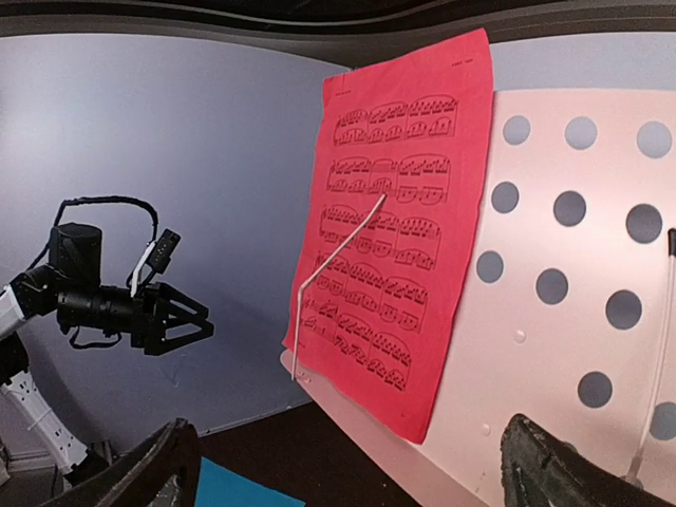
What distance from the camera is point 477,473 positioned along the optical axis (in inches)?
7.46

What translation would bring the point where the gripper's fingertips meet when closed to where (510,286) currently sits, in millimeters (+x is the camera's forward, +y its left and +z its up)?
(99, -95, 34)

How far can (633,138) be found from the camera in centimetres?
13.2

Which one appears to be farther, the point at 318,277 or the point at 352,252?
the point at 318,277

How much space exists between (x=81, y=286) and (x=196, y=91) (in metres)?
0.494

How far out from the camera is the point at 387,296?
0.277m

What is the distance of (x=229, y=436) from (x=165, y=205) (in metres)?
0.578

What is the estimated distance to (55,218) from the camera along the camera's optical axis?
21.24 inches

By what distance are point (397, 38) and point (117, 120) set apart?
2.844 meters

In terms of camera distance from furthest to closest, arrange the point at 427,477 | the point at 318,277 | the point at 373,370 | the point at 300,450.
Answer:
the point at 300,450 → the point at 318,277 → the point at 373,370 → the point at 427,477

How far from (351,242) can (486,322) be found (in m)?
0.151

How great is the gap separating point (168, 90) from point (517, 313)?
0.735 m

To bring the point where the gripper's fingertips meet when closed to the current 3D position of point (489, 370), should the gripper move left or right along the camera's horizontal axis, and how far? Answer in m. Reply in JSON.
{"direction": "right", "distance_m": 0.087}

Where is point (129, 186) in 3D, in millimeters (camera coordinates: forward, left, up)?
(626, 430, 130)

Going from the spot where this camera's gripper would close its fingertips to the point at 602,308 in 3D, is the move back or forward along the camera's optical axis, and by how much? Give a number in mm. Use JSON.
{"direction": "forward", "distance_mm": 51}

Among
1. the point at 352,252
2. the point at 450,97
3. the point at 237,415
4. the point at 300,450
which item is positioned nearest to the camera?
the point at 450,97

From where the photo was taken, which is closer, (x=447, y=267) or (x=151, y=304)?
(x=447, y=267)

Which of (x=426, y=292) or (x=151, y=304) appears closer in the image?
(x=426, y=292)

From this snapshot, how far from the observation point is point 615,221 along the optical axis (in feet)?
0.463

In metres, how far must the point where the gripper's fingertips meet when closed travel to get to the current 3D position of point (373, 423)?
0.195

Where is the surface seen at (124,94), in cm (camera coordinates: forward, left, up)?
(57.2, 43.4, 30.9)

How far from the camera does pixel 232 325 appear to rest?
84.4 cm

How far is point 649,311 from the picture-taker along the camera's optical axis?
0.403ft

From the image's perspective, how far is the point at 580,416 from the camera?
0.143 meters

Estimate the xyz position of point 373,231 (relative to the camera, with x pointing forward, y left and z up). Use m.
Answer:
(0.295, -0.025, 0.016)

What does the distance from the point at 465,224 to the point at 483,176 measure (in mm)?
32

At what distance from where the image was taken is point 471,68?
21.2 cm
